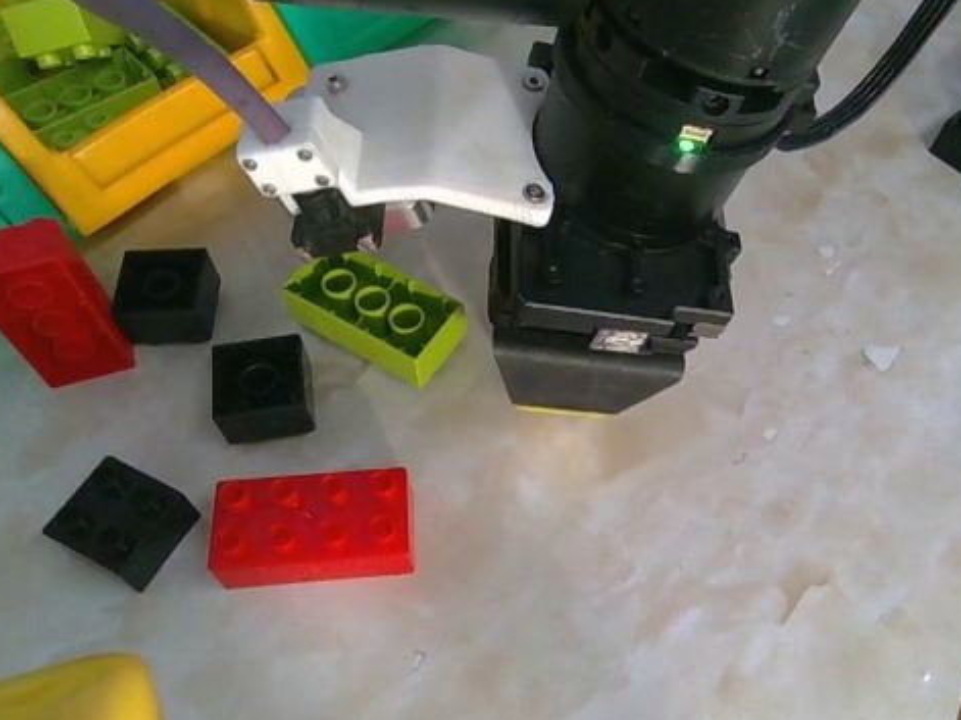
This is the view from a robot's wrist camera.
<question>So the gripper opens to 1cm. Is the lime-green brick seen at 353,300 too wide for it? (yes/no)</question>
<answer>yes</answer>
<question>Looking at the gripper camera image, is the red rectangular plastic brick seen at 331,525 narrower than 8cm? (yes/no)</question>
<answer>yes</answer>
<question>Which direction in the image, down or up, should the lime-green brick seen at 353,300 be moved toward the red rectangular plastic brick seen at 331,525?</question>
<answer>down</answer>
